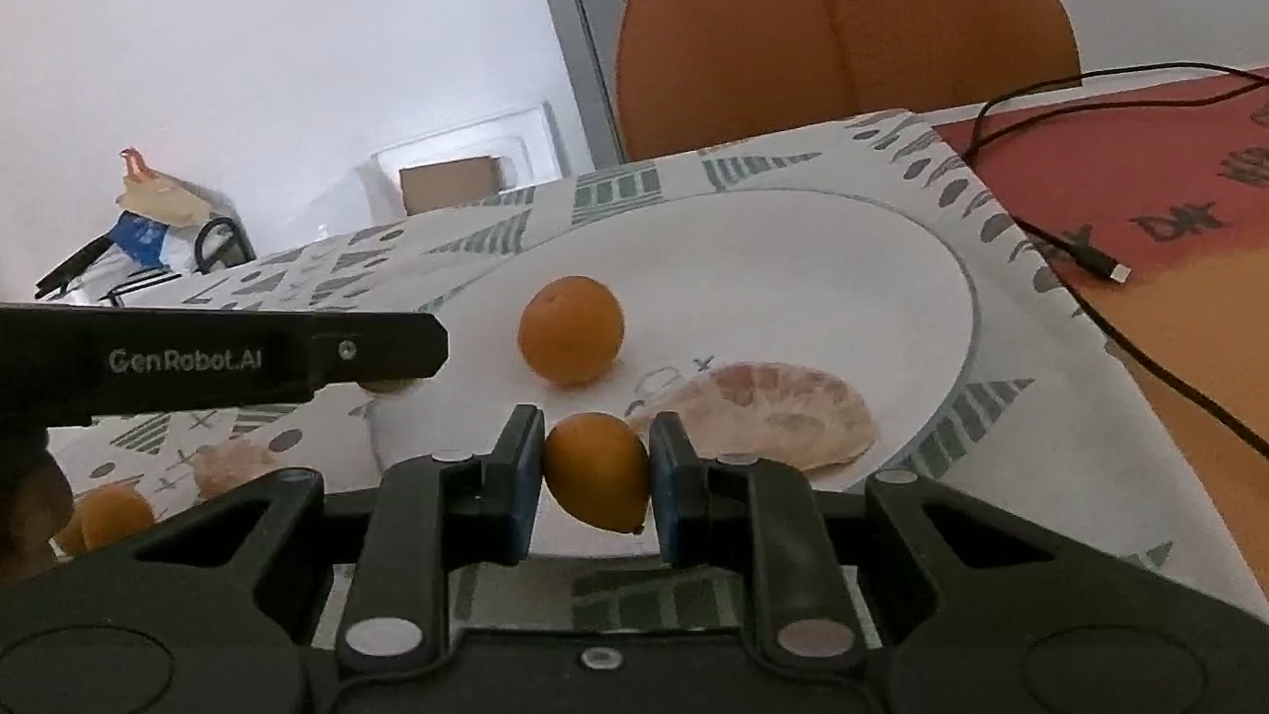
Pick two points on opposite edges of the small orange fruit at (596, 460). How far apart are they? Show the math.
True size ≈ 2.0 cm
Edges: (596, 413), (596, 528)
Size in pixels = 528 - 413 = 115 px
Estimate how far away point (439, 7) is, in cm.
163.1
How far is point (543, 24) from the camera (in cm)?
163.8
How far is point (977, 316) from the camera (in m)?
0.196
